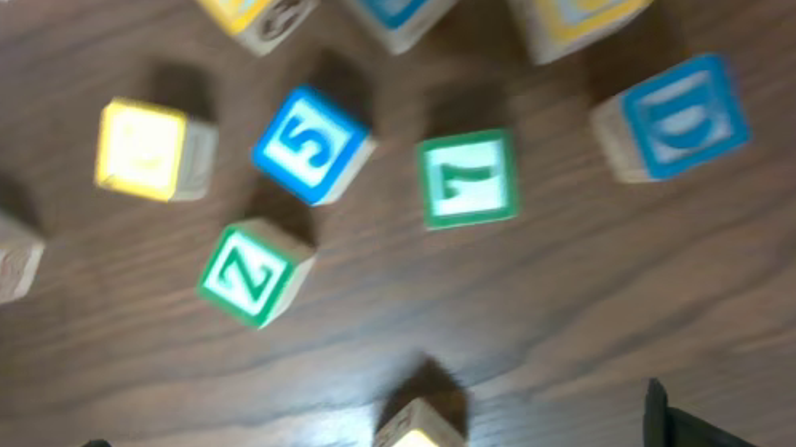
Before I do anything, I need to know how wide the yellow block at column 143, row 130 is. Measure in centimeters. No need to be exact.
3
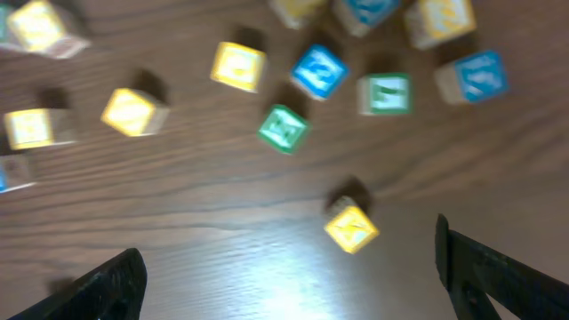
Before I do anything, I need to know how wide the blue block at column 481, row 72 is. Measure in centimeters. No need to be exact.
3
